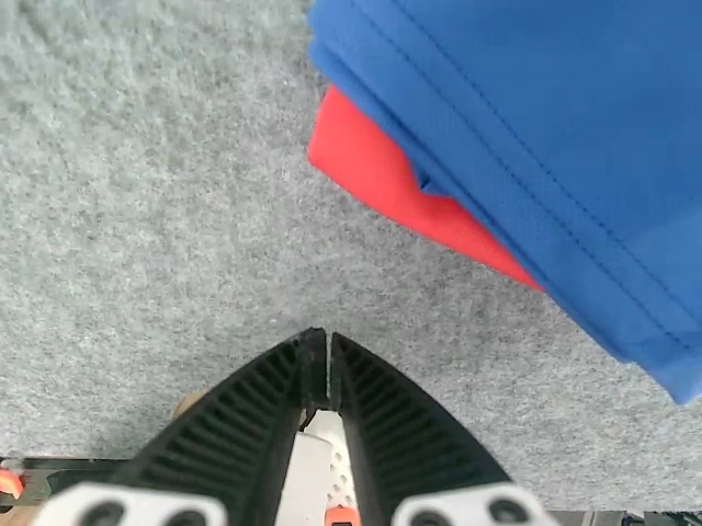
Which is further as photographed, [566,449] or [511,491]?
[566,449]

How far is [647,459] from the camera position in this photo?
0.25 metres

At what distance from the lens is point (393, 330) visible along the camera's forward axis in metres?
0.22

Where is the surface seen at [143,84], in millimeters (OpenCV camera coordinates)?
(-74, -60, 167)

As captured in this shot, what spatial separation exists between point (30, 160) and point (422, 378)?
184 millimetres

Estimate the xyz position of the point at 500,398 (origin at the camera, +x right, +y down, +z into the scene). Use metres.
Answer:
(0.065, 0.064, 0.235)

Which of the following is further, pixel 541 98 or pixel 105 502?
pixel 541 98

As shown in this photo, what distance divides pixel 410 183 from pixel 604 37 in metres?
0.06

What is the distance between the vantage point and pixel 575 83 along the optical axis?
11.6 cm

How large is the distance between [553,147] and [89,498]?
0.382 feet

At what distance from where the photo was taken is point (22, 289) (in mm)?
217

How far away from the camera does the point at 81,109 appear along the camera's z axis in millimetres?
173

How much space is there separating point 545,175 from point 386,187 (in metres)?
0.05

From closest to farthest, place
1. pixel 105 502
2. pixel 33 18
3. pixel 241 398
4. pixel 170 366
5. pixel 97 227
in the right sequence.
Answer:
pixel 105 502 < pixel 241 398 < pixel 33 18 < pixel 97 227 < pixel 170 366

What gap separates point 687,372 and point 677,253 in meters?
0.03

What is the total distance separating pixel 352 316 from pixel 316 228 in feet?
0.15

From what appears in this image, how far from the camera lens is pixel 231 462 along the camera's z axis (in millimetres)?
86

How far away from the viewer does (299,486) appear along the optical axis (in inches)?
8.19

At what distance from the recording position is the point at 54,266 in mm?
209

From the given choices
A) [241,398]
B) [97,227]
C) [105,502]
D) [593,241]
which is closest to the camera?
[105,502]

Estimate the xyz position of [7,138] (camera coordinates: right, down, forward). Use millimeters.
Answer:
(-130, -46, 180)

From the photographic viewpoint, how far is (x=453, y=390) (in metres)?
0.23
